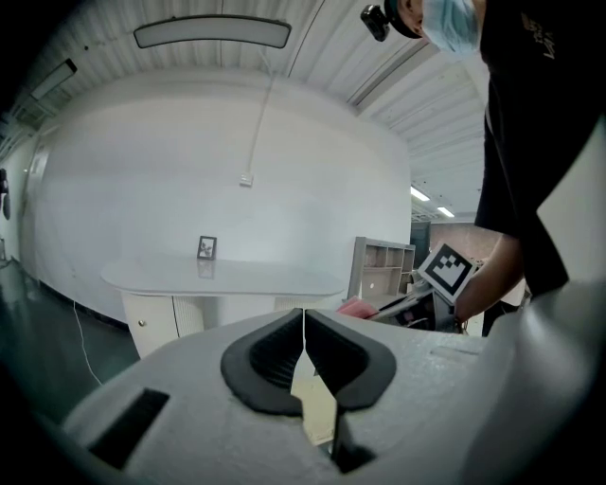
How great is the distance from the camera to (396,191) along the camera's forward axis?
58.15 inches

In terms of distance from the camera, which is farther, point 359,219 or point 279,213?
point 359,219

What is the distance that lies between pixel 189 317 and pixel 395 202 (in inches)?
79.77

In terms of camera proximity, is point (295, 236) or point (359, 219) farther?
point (359, 219)

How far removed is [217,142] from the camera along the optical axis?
2.750 ft

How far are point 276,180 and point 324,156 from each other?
49.7cm

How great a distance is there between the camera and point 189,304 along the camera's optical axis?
494 millimetres

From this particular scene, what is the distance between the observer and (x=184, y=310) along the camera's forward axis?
0.462m

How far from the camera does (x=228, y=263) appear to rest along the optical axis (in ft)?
2.693

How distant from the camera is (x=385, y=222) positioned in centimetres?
141.0

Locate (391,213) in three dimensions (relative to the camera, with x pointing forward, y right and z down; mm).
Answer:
(1447, 1010, -304)

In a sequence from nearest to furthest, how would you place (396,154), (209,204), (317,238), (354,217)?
(209,204), (317,238), (354,217), (396,154)

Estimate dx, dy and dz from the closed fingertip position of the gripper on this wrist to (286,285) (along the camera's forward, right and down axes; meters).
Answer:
(0.494, -0.076, 0.143)

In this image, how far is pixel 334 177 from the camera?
1.172 meters

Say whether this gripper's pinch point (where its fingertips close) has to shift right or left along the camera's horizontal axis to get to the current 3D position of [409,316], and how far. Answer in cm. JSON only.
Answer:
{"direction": "right", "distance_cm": 14.9}

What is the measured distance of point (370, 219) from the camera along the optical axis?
1.329m

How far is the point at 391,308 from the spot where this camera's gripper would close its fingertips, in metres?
0.170

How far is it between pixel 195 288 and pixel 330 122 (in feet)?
5.393

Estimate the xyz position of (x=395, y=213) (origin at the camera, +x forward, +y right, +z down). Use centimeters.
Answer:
(147.1, 108.0, -31.2)

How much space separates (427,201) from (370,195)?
3943 mm

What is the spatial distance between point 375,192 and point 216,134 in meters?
1.522

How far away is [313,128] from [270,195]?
0.771m

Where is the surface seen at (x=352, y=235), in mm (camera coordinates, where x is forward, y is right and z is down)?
(1255, 460, -47)

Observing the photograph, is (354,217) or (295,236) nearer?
(295,236)

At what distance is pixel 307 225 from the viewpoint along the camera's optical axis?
109.8cm

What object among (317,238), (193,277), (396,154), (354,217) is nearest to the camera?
(193,277)

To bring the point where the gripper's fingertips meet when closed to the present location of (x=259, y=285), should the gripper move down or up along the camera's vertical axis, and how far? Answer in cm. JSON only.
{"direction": "down", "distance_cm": 13.2}
